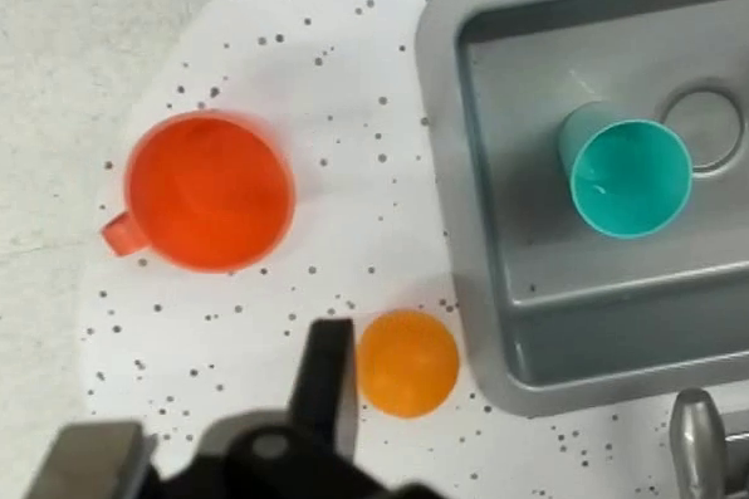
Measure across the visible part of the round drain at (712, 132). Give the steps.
Physical span ≈ 3.6 cm
Endpoints: (687, 93), (729, 159)
Apparent span = √((729 - 687)² + (159 - 93)²) = 78 px
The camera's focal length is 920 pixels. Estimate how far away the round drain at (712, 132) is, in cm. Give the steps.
Distance = focal length · physical span / apparent span = 920 · 3.6 / 78 = 42.5 cm
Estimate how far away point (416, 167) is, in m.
0.367
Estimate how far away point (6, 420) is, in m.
0.986
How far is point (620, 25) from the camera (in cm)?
40.0
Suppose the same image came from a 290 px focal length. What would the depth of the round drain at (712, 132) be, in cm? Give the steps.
Distance = focal length · physical span / apparent span = 290 · 3.6 / 78 = 13.4 cm
